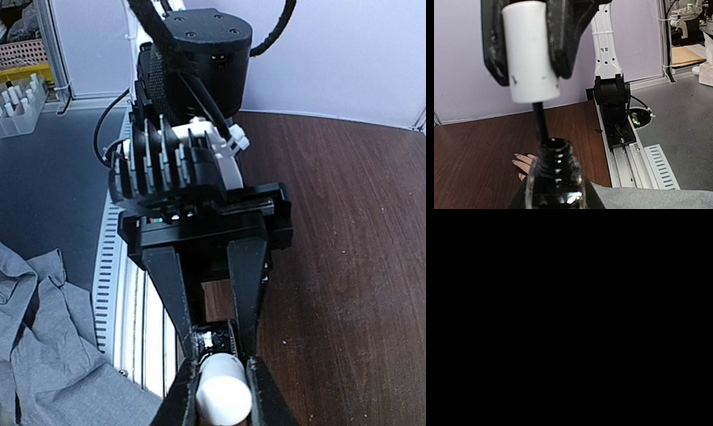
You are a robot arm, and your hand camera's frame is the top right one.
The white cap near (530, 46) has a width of 0.5 inches.
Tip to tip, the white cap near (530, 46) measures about 1.2 inches.
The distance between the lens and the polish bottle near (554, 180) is 2.5 inches.
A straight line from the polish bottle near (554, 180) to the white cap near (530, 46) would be 1.8 inches long.
